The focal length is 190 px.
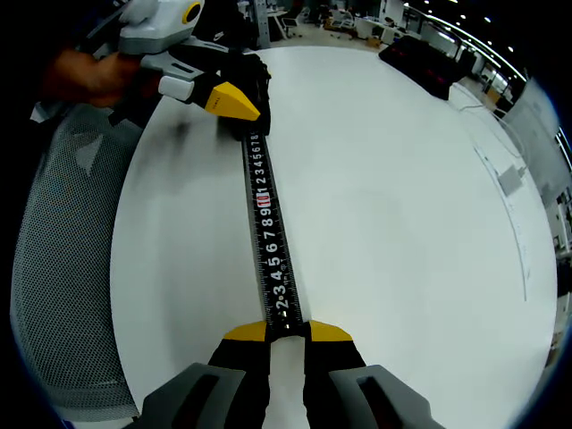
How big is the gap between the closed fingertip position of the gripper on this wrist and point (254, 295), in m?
0.032

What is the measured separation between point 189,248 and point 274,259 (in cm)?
8.1

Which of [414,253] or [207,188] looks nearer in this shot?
[414,253]

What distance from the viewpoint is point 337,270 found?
138mm

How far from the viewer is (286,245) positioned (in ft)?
0.421

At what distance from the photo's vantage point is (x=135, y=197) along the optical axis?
0.573ft

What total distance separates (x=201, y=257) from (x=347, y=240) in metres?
0.120

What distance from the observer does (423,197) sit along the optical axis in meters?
0.155

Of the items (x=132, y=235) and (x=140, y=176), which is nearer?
(x=132, y=235)

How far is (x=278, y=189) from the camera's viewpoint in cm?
16.3

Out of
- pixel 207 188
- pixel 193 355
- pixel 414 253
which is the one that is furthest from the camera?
pixel 207 188

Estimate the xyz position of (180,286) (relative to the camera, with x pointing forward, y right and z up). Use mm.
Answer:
(138, -92, -49)

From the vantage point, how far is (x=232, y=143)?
18.9 cm

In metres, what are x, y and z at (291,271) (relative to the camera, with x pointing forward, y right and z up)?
(0.122, 0.003, -0.028)

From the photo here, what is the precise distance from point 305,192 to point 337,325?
4.38 inches

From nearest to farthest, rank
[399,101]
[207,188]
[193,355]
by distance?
[193,355], [207,188], [399,101]

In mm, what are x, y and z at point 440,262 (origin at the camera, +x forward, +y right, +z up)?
(133, 142, -31)

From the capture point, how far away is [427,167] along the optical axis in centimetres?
16.8

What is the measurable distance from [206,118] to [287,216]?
0.190 m

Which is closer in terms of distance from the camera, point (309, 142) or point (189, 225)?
point (189, 225)

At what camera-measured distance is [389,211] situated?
152 mm

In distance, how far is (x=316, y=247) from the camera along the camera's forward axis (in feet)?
0.474

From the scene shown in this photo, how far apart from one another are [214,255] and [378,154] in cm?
18.8

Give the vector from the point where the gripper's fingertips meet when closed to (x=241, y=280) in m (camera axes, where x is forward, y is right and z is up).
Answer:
(0.013, -0.039, 0.022)

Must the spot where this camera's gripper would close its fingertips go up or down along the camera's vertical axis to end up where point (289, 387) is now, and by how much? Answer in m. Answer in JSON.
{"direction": "down", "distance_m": 0.059}

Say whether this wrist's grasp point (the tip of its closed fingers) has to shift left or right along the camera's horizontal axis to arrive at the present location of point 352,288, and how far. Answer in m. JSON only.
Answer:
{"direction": "right", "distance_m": 0.045}

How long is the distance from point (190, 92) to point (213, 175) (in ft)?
0.289
